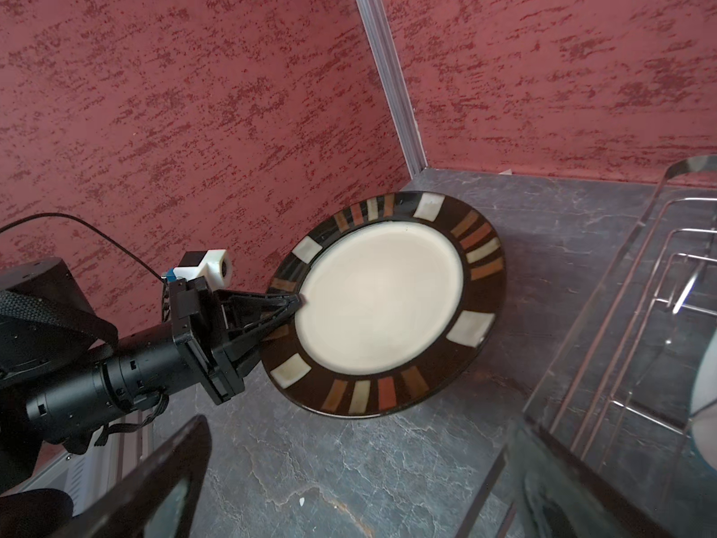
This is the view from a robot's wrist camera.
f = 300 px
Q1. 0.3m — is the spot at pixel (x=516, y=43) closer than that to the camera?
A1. No.

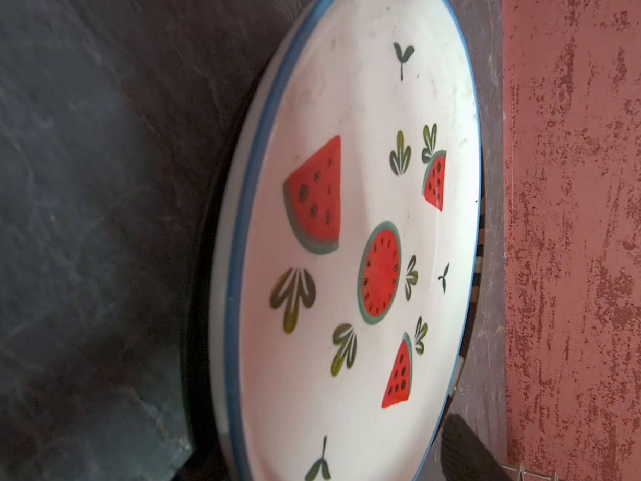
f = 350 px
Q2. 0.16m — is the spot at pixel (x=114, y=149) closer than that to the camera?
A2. Yes.

